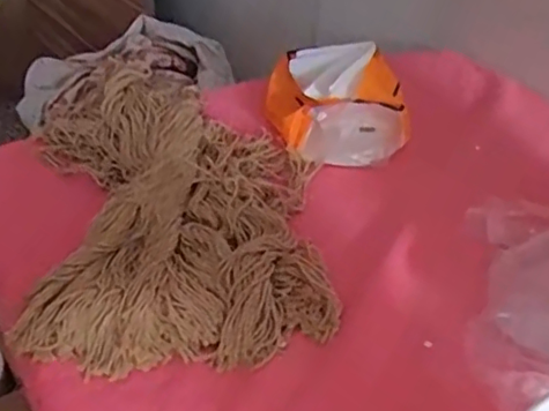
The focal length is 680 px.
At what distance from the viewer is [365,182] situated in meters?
0.60

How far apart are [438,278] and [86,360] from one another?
26.0 centimetres

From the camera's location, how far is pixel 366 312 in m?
0.47

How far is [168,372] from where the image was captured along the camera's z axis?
436 millimetres

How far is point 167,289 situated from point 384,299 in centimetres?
15.4

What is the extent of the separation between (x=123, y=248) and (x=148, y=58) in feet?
2.65

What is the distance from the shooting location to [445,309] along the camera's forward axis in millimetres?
482

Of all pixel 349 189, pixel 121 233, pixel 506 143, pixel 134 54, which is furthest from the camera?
pixel 134 54

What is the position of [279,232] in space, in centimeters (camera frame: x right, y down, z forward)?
(0.3, 2.0, 50.5)

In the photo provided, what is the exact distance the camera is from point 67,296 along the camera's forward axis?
18.13 inches

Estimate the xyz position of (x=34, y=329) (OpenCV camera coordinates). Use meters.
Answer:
(-0.158, 0.082, 0.447)

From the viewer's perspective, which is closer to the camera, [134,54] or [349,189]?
[349,189]

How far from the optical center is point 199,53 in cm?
120.5

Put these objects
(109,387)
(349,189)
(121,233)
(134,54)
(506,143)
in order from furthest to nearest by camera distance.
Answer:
(134,54), (506,143), (349,189), (121,233), (109,387)

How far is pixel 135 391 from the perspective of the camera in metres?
0.42

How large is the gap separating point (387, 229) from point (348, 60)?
18.2cm

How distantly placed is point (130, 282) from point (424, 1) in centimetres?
68.2

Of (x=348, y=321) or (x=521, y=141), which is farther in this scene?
(x=521, y=141)

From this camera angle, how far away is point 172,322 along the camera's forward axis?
17.65 inches

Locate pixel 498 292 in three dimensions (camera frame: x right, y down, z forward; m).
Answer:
(0.152, 0.059, 0.458)

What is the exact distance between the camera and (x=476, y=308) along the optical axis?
48.3 cm

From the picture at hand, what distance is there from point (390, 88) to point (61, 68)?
82.8 centimetres

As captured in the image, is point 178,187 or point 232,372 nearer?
point 232,372
